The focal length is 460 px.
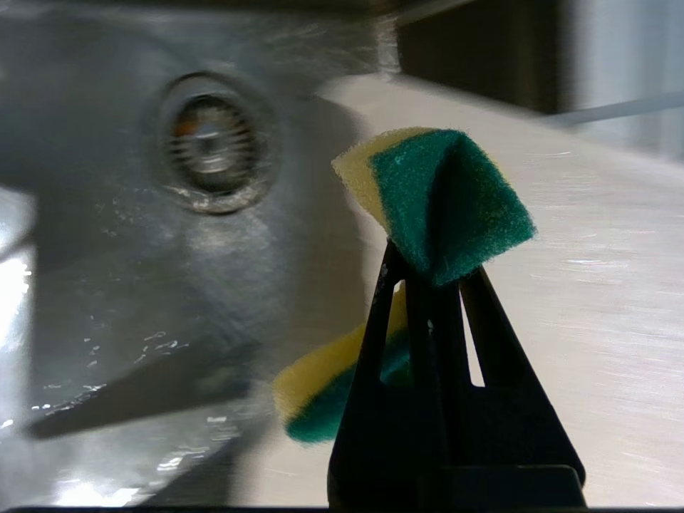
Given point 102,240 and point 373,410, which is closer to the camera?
point 373,410

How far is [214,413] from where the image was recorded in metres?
0.419

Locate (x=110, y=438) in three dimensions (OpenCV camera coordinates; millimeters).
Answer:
(-184, 146, 392)

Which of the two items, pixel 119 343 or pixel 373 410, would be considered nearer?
pixel 373 410

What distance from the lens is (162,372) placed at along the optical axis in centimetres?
40.9

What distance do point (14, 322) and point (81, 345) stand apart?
0.152 ft

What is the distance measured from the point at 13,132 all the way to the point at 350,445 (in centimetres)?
35.4

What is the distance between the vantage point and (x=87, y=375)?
387 millimetres

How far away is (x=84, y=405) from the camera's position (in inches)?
15.20

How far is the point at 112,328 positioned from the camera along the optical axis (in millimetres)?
395

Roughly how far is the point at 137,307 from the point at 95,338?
0.124 ft

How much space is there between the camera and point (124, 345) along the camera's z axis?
399 mm

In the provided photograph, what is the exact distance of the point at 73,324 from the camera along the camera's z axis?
0.381 m

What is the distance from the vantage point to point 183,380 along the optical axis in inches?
16.29

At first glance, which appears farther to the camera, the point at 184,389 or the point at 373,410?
the point at 184,389

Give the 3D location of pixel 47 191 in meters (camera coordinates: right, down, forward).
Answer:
(-0.209, -0.046, 0.354)

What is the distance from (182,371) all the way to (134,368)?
0.121 ft

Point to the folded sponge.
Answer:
(443, 192)
